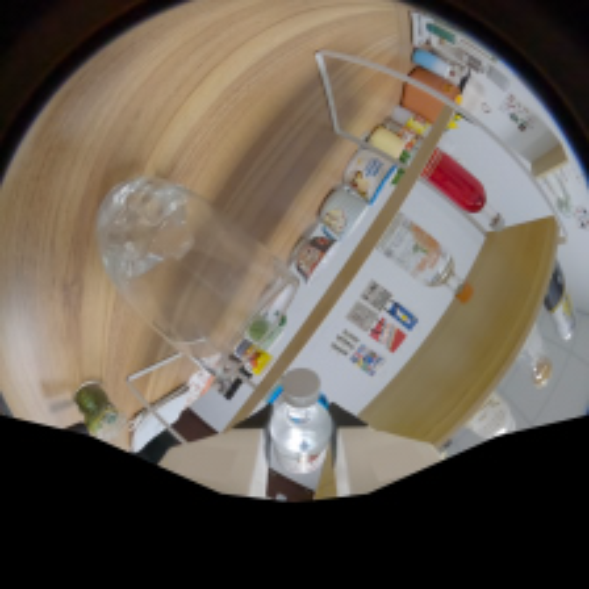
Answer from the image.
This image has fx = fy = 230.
Question: Estimate depth: pixel x=379, y=369. Answer in a sentence.
Answer: In camera coordinates, pixel x=379, y=369 has a depth of 195.3 centimetres.

Question: At what distance from the camera does pixel x=372, y=390 appear? Answer in a sentence.
Answer: The range from the camera to pixel x=372, y=390 is 199.5 centimetres.

Question: Out of pixel x=374, y=232 and pixel x=287, y=135, which one is the farther away? Answer in a sentence.
Answer: Of pixel x=374, y=232 and pixel x=287, y=135, the one sitting further away is pixel x=287, y=135.

Question: Tell me the distance from the camera to pixel x=374, y=427. Answer in a sentence.
Answer: The z-distance from the camera to pixel x=374, y=427 is 27.7 centimetres.

